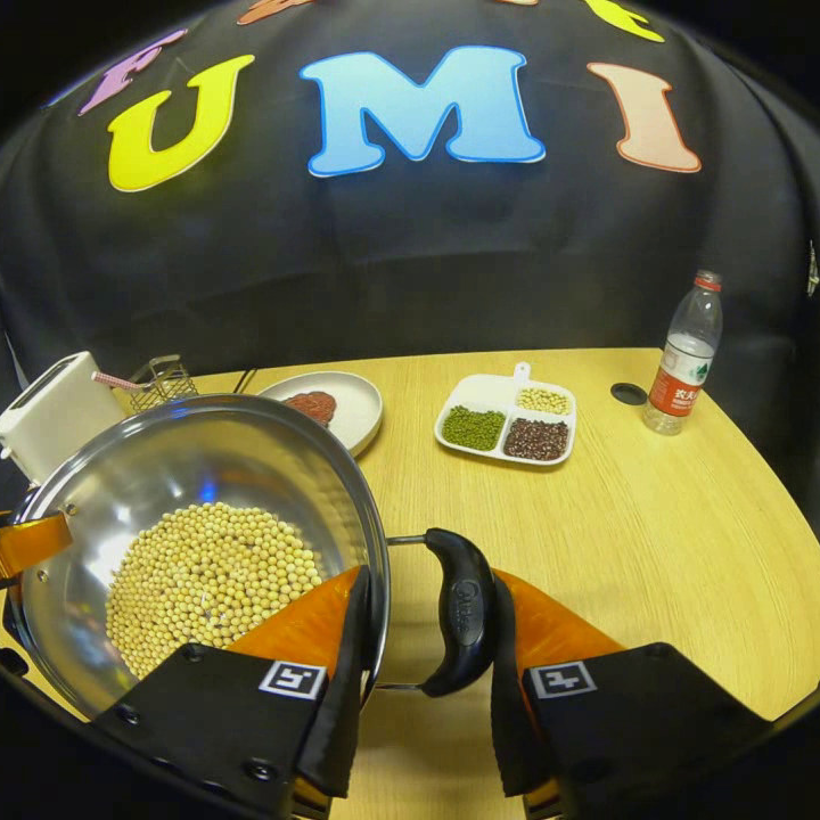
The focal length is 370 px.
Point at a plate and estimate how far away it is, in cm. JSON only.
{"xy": [485, 391], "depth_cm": 48.6}
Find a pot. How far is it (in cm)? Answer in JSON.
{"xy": [222, 448], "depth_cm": 21.7}
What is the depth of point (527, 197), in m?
0.455
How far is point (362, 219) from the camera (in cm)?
48.8
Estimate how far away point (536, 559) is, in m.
0.291
